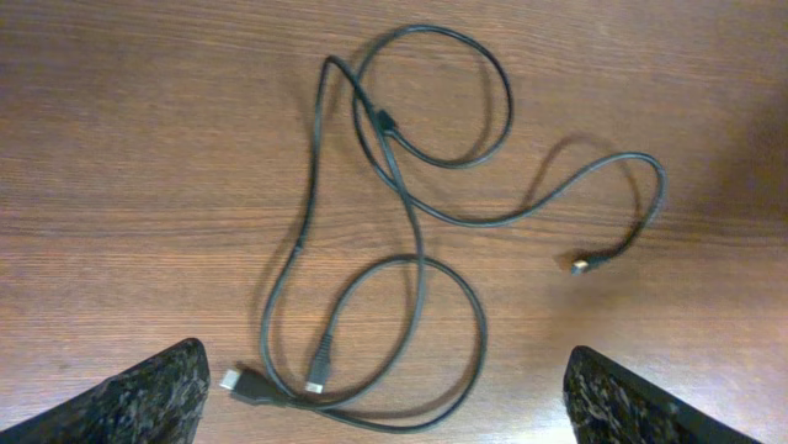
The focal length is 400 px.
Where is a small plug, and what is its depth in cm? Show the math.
Pixel: (321, 361)
Endpoints: (314, 393), (328, 334)
Apparent span = sqrt((328 - 314)^2 + (393 - 334)^2) = 61 px
Actual span: about 4.7 cm
Depth = focal length * actual span / apparent span = 400 * 4.7 / 61 = 30.8 cm
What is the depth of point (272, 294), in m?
0.326
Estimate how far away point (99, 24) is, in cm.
33.7
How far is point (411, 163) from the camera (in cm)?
36.3
